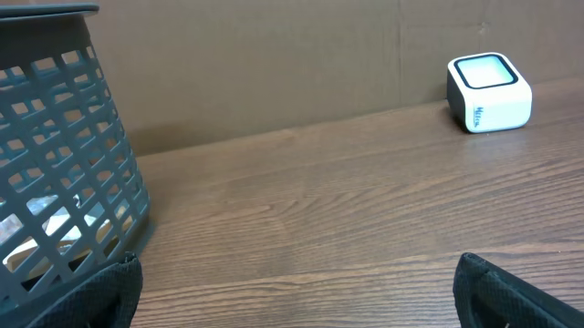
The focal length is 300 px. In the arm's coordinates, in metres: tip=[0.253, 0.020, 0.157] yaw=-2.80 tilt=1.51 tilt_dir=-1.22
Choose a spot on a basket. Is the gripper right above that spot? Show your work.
Basket: pixel (64, 173)
Where the gripper would land: below the picture
Error right in the picture: about -0.212 m
Error up in the picture: about 0.156 m
Picture right, in the arm's axes = (cos(yaw), sin(yaw)) = (cos(-2.80), sin(-2.80)) = (-0.942, -0.335)
Picture up, in the arm's axes = (-sin(yaw), cos(yaw)) = (0.335, -0.942)
Move = error right * picture right + error up * picture up = -0.212 * (-0.942, -0.335) + 0.156 * (0.335, -0.942) = (0.252, -0.076) m
Target = tip + move = (0.253, 0.020) + (0.252, -0.076) = (0.505, -0.056) m
Distance to move = sqrt(0.252^2 + (-0.076)^2) = 0.263 m
Lined up (within 0.02 m)? 0.263 >= 0.02, so no
